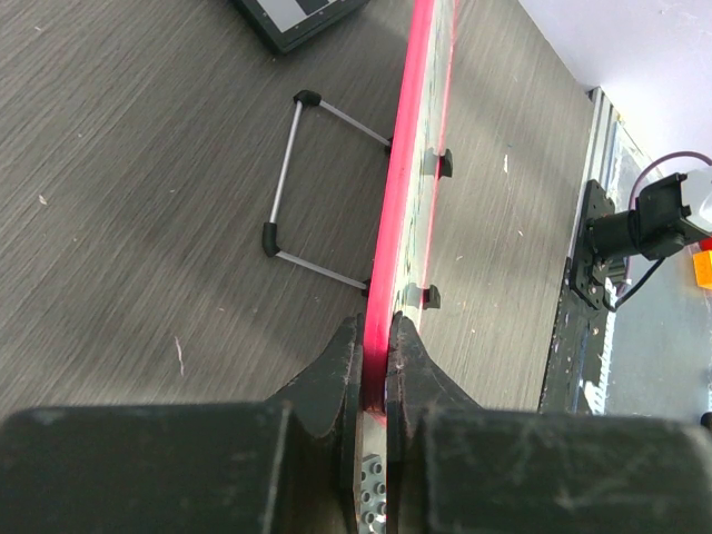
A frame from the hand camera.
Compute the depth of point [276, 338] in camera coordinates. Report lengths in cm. 36.2 cm
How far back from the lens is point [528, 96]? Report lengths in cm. 66.0 cm
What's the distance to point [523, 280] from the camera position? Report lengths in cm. 56.4 cm
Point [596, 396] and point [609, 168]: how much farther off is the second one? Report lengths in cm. 16.5 cm
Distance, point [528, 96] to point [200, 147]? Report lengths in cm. 49.1 cm
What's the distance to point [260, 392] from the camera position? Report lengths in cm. 34.6 cm
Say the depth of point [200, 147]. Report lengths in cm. 35.6 cm
